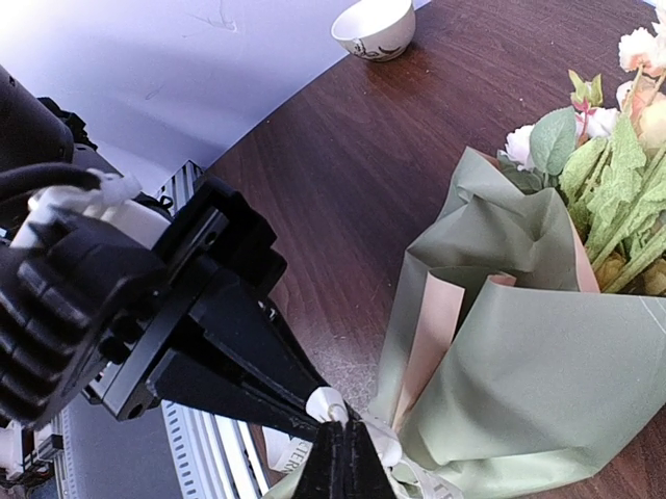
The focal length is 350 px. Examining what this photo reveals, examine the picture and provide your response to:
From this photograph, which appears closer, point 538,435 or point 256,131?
point 538,435

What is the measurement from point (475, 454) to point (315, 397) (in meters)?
0.079

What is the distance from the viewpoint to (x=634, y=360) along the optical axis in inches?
4.08

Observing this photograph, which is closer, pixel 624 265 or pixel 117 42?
pixel 624 265

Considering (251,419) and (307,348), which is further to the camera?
(307,348)

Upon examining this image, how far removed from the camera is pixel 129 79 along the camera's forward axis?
438mm

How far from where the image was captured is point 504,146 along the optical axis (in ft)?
0.980

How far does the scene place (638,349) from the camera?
0.103m

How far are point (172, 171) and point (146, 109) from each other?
0.435 ft

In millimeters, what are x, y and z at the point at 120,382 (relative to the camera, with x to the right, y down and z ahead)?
(-76, 47, 101)

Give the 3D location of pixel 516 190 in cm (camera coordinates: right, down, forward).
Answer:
(8.8, -2.8, 15.8)

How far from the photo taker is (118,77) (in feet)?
1.401

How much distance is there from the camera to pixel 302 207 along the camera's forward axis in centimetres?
39.2

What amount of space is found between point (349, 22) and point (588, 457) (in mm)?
531

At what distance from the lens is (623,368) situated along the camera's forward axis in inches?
4.12

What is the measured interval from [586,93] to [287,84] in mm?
461

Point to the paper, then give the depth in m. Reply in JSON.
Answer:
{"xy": [540, 365], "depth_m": 0.112}

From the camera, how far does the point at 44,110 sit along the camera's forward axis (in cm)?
9.8
